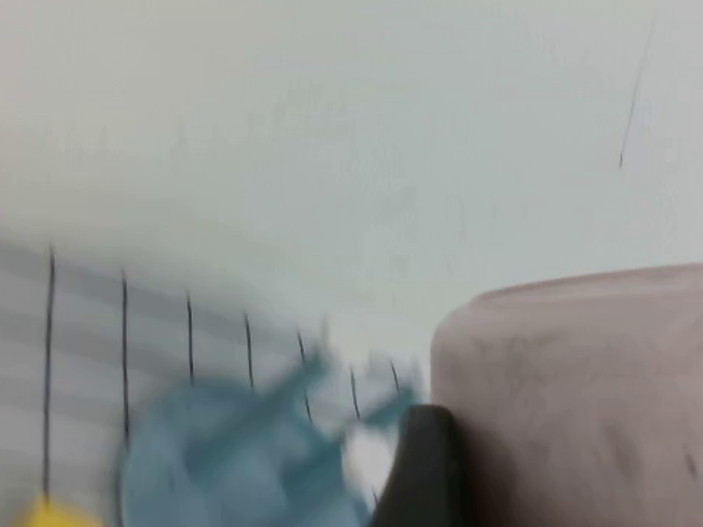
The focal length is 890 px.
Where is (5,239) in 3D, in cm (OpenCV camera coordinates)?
(-22.6, -1.6, 59.2)

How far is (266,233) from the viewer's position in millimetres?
621

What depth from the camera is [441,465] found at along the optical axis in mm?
96

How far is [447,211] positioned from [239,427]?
20.7 centimetres

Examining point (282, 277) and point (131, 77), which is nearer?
point (131, 77)

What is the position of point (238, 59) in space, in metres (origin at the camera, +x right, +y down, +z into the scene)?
(-0.063, -0.114, 0.503)

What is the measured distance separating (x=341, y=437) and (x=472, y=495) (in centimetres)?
57.8

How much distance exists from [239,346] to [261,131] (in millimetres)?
210

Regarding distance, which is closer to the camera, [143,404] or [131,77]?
[131,77]

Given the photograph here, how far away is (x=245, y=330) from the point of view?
0.712 meters

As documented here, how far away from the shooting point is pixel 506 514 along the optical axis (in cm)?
9.8

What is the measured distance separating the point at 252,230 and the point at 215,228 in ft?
0.082

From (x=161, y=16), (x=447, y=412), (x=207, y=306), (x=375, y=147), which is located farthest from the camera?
(x=207, y=306)

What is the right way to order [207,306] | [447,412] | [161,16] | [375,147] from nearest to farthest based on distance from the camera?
[447,412] → [161,16] → [375,147] → [207,306]

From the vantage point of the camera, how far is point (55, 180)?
0.560 metres

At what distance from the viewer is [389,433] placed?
0.701 metres

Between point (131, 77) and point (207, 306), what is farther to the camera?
point (207, 306)

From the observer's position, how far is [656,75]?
558mm

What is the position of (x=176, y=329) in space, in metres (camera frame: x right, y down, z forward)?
(-0.130, 0.049, 0.671)

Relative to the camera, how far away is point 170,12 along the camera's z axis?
0.474 meters

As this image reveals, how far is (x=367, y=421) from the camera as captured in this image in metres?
0.695

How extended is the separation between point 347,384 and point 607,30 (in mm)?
343

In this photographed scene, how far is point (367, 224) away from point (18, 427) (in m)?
0.257
